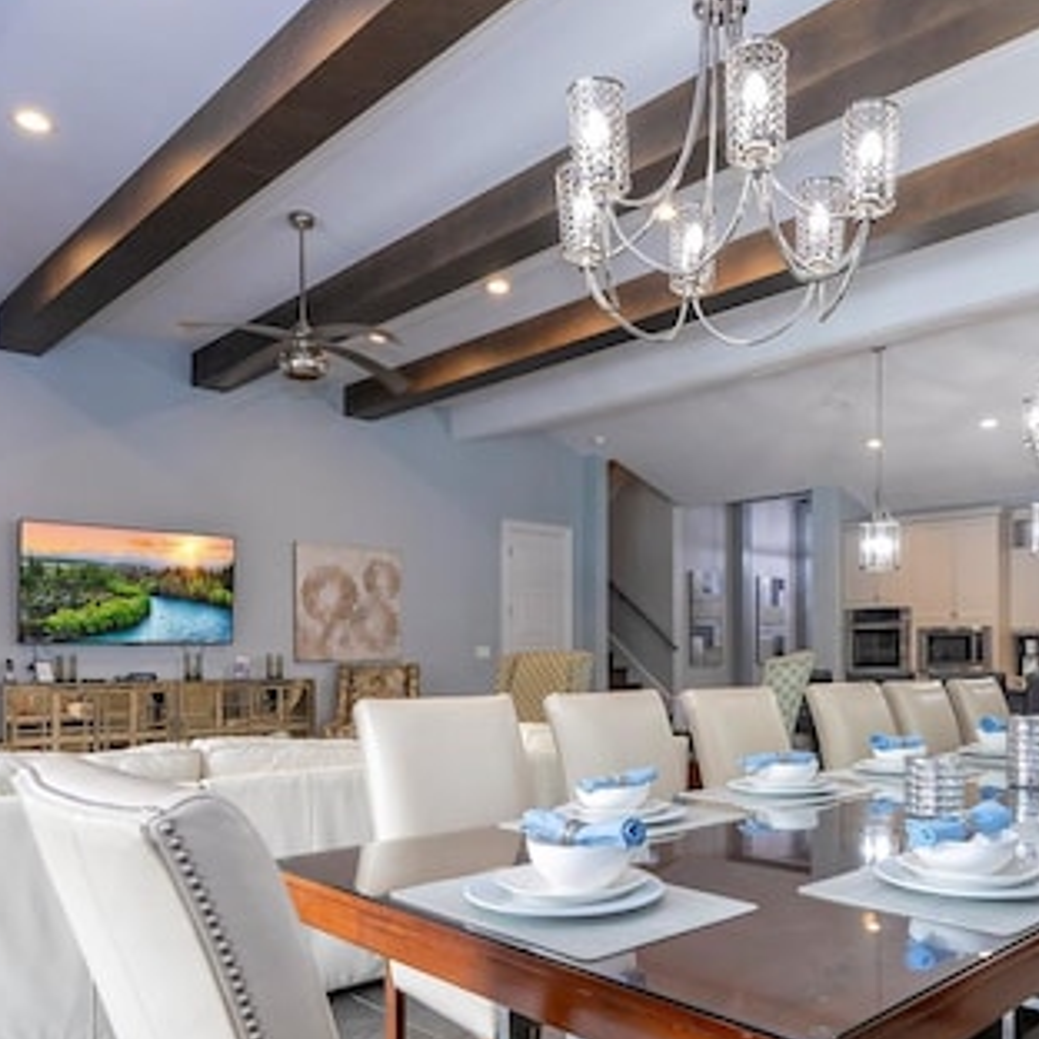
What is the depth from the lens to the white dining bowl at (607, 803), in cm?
184.7
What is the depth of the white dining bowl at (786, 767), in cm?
224.2
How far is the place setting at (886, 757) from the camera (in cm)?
256.2
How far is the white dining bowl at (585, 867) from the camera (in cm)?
123.6
